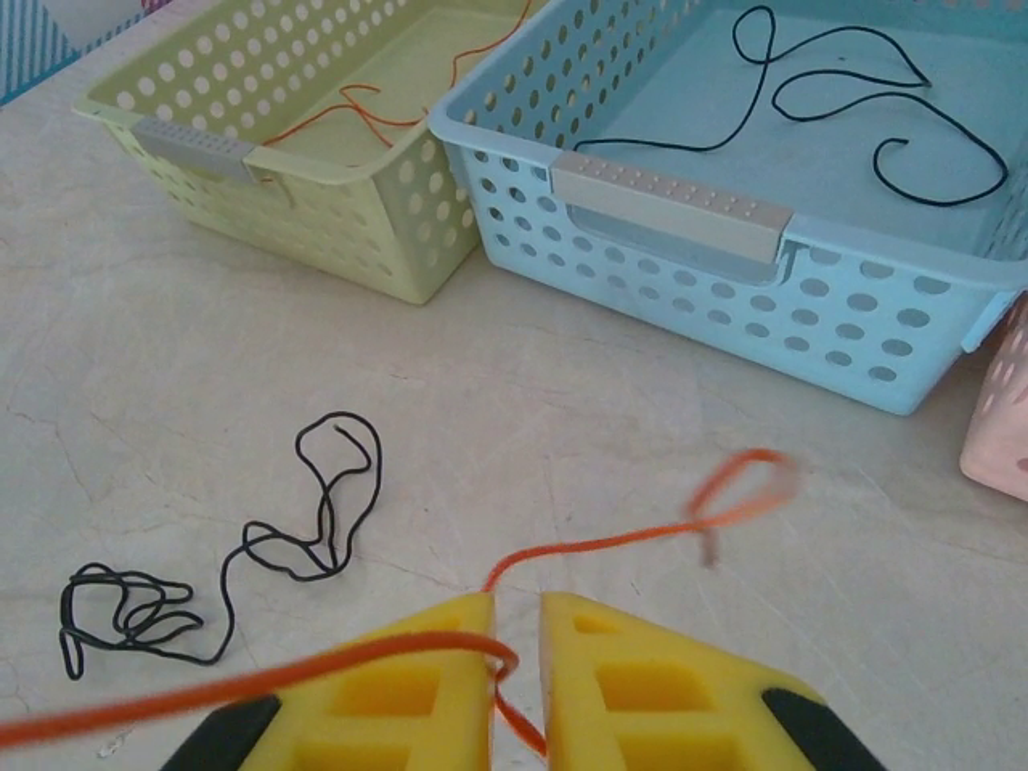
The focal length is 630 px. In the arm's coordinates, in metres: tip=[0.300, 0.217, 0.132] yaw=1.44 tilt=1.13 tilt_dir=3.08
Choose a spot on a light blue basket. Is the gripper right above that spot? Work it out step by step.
Light blue basket: at (855, 289)
Where the gripper would land: (574, 753)
Gap right in the picture ≈ 0.099 m
Gap up in the picture ≈ 0.113 m
Picture right, in the arm's axes = (cos(yaw), sin(yaw)) = (cos(1.44), sin(1.44)) = (0.130, 0.991)
Picture up, in the arm's axes = (-sin(yaw), cos(yaw)) = (-0.991, 0.130)
Move = gap right · picture right + gap up · picture up = 0.099 · (0.130, 0.991) + 0.113 · (-0.991, 0.130) = (-0.099, 0.113) m
New position = tip + move = (0.300, 0.217) + (-0.099, 0.113) = (0.201, 0.330) m
Distance to move = √((-0.099)² + 0.113²) = 0.150 m
Lined up (within 0.02 m)? 0.150 ≥ 0.02, so no
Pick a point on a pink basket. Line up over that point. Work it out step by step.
Pink basket: at (993, 458)
Where the gripper would land: (574, 753)
Gap right in the picture ≈ 0.138 m
Gap up in the picture ≈ 0.074 m
Picture right, in the arm's axes = (cos(yaw), sin(yaw)) = (cos(1.44), sin(1.44)) = (0.130, 0.991)
Picture up, in the arm's axes = (-sin(yaw), cos(yaw)) = (-0.991, 0.130)
Move = gap right · picture right + gap up · picture up = 0.138 · (0.130, 0.991) + 0.074 · (-0.991, 0.130) = (-0.055, 0.146) m
New position = tip + move = (0.300, 0.217) + (-0.055, 0.146) = (0.245, 0.363) m
Distance to move = √((-0.055)² + 0.146²) = 0.156 m
Already lined up (within 0.02 m)? 0.156 ≥ 0.02, so no
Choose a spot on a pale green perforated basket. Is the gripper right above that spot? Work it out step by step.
Pale green perforated basket: at (376, 216)
Where the gripper would land: (574, 753)
Gap right in the picture ≈ -0.062 m
Gap up in the picture ≈ 0.182 m
Picture right, in the arm's axes = (cos(yaw), sin(yaw)) = (cos(1.44), sin(1.44)) = (0.130, 0.991)
Picture up, in the arm's axes = (-sin(yaw), cos(yaw)) = (-0.991, 0.130)
Move = gap right · picture right + gap up · picture up = -0.062 · (0.130, 0.991) + 0.182 · (-0.991, 0.130) = (-0.188, -0.038) m
New position = tip + move = (0.300, 0.217) + (-0.188, -0.038) = (0.112, 0.179) m
Distance to move = √((-0.188)² + (-0.038)²) = 0.192 m
Lined up (within 0.02 m)? 0.192 ≥ 0.02, so no
